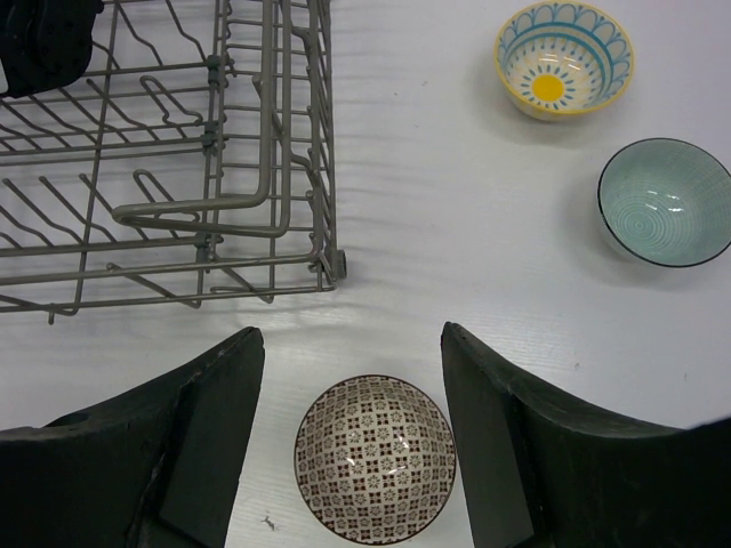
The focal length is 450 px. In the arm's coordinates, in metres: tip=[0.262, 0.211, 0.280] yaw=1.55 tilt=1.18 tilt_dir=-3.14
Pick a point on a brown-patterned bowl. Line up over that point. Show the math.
Brown-patterned bowl: at (374, 450)
Where the gripper would land: (380, 384)
Error right in the image ~ -0.008 m
Error up in the image ~ -0.049 m
Image right, in the arm's axes = (cos(yaw), sin(yaw)) = (cos(1.55), sin(1.55)) = (0.021, 1.000)
Image up, in the arm's axes = (-sin(yaw), cos(yaw)) = (-1.000, 0.021)
Move = error right * image right + error up * image up = -0.008 * (0.021, 1.000) + (-0.049) * (-1.000, 0.021) = (0.049, -0.009) m
Target = tip + move = (0.262, 0.211) + (0.049, -0.009) = (0.311, 0.202) m
Length of the move = sqrt(0.049**2 + (-0.009)**2) = 0.050 m
Lined up before the move (within 0.02 m)? 0.050 >= 0.02, so no
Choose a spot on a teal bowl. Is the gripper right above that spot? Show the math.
Teal bowl: at (664, 188)
Where the gripper would land: (380, 384)
Error right in the image ~ 0.253 m
Error up in the image ~ 0.165 m
Image right, in the arm's axes = (cos(yaw), sin(yaw)) = (cos(1.55), sin(1.55)) = (0.021, 1.000)
Image up, in the arm's axes = (-sin(yaw), cos(yaw)) = (-1.000, 0.021)
Move = error right * image right + error up * image up = 0.253 * (0.021, 1.000) + 0.165 * (-1.000, 0.021) = (-0.160, 0.256) m
Target = tip + move = (0.262, 0.211) + (-0.160, 0.256) = (0.102, 0.467) m
Length of the move = sqrt((-0.160)**2 + 0.256**2) = 0.302 m
Lined up (within 0.02 m)? 0.302 >= 0.02, so no
